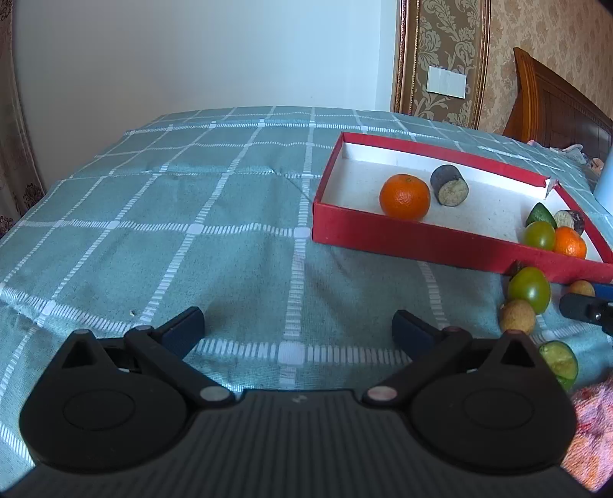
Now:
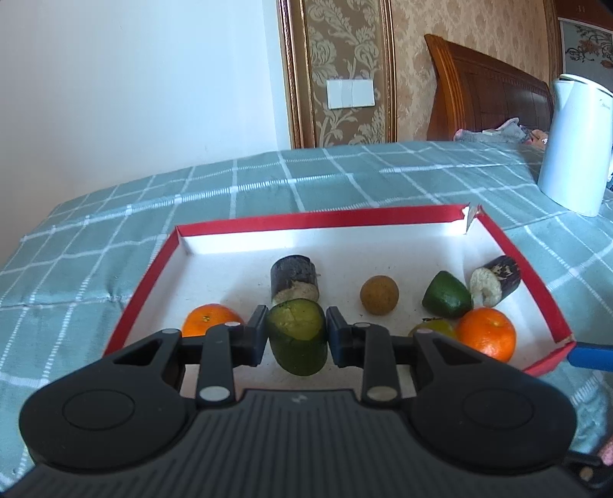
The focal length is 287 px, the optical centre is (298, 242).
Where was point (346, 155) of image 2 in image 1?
[447, 129]
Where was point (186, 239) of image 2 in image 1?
[346, 146]
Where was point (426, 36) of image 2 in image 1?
[515, 49]
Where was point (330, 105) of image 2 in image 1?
[428, 89]
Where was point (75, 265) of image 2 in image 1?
[214, 151]
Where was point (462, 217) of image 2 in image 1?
[544, 185]
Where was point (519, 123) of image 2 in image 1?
[582, 151]
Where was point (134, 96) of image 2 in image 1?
[254, 36]
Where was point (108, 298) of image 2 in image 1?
[272, 172]
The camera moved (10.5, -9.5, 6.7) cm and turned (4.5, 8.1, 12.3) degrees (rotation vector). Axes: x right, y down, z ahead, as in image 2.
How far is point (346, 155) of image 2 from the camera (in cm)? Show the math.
Same point in image 1: (447, 129)
Lens distortion: too large to triangulate
Depth by eye ~ 52.9 cm
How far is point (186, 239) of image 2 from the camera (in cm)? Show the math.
Same point in image 1: (346, 146)
Lens distortion: too large to triangulate
Depth by eye ~ 28.2 cm
